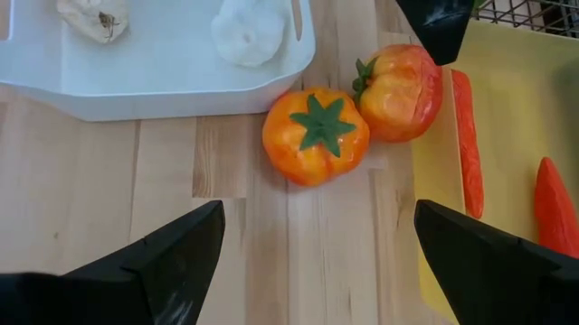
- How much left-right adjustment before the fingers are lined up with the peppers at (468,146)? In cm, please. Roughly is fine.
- Around 15 centimetres right.
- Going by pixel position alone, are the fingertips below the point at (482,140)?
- Yes.
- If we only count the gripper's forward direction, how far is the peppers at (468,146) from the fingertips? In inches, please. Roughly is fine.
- 6 inches from the fingertips.
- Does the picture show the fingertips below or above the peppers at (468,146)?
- In the picture, the fingertips are below the peppers at (468,146).
